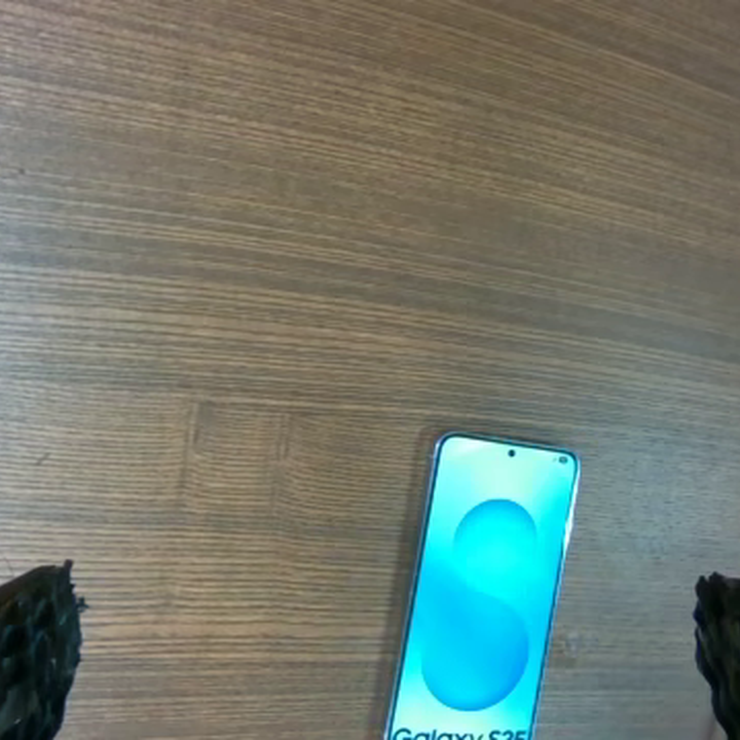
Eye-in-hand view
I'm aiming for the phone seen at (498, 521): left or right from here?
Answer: right
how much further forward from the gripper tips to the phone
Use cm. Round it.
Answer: approximately 17 centimeters
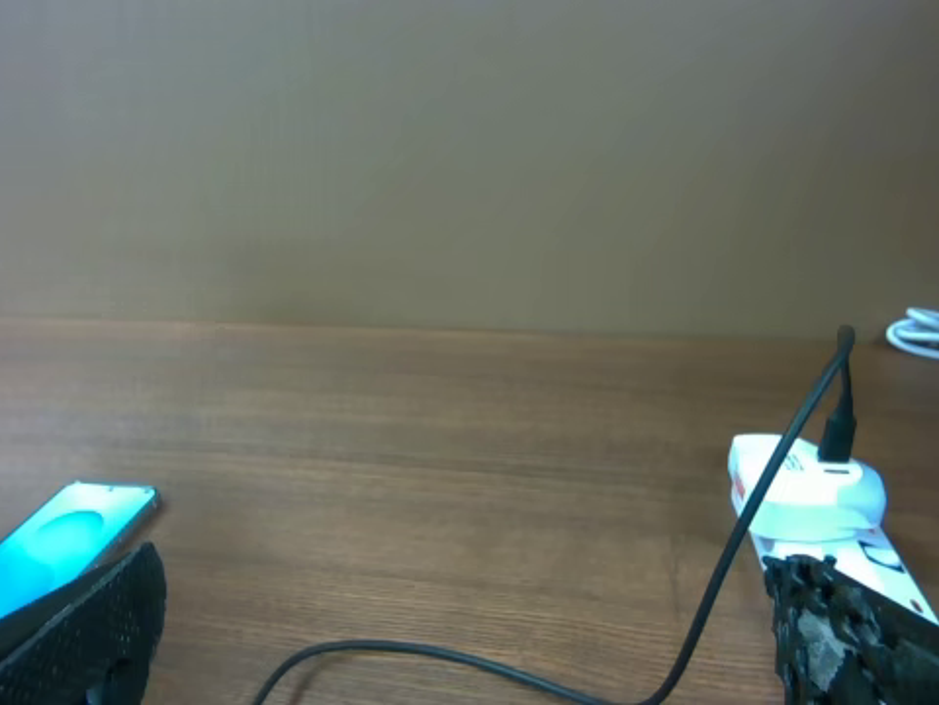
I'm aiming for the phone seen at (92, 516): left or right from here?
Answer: left
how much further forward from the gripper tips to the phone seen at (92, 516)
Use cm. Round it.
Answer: approximately 24 centimeters
